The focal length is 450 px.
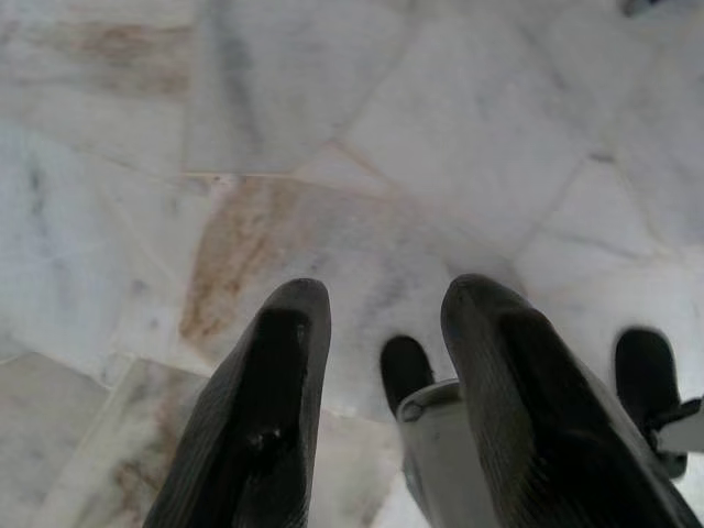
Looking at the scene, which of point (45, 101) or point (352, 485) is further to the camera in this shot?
point (45, 101)

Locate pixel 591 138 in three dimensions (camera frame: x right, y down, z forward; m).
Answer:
(0.348, -0.189, 0.657)

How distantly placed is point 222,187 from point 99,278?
239mm

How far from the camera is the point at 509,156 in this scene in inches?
26.22

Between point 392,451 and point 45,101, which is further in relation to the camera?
point 45,101

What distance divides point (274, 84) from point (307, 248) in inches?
10.36

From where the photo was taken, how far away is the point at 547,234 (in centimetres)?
65.2

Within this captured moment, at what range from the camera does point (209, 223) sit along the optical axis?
0.68 m

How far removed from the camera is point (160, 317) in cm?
67.7

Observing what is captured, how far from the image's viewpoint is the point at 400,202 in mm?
665

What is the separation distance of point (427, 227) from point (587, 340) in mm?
281

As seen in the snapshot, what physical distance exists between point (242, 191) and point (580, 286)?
1.699 ft

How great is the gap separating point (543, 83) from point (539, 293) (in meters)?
0.32

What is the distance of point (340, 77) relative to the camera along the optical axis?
2.256 feet

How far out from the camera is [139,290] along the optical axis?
0.68 metres

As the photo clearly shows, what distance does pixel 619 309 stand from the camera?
637 mm

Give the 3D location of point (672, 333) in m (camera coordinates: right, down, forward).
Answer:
(0.450, 0.097, 0.630)

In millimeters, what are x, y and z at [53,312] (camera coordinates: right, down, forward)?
(-472, 74, 692)

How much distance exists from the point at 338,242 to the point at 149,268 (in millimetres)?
295

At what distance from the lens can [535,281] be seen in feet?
2.12
